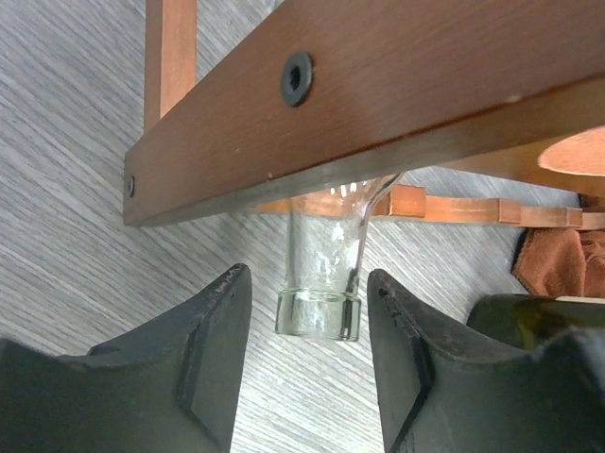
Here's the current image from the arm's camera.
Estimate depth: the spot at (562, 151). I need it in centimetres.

9.8

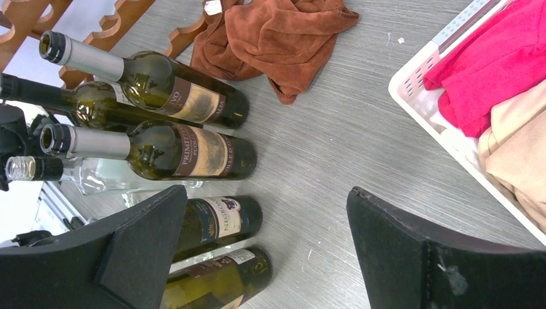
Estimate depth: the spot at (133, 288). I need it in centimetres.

9.4

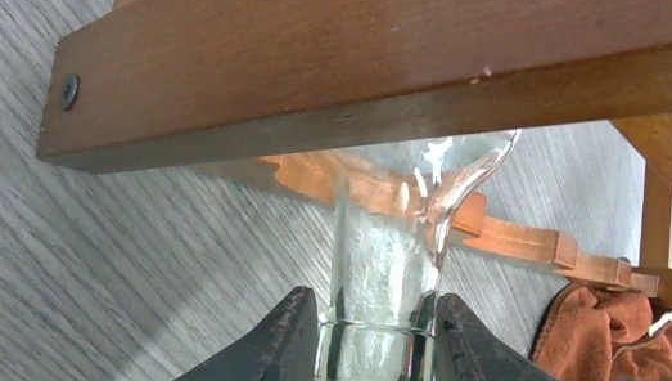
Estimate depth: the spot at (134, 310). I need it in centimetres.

14.8

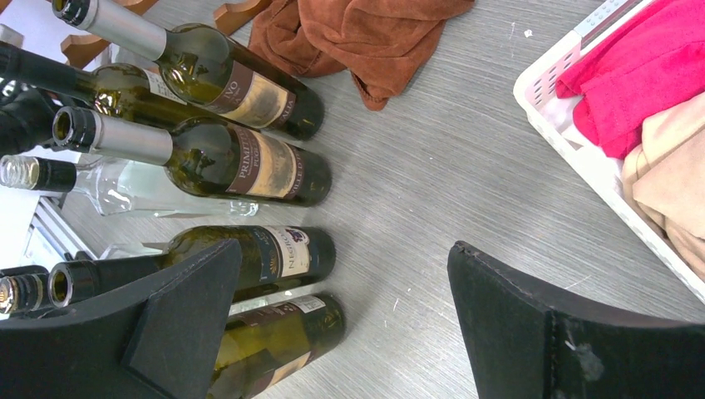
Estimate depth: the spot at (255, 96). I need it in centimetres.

36.2

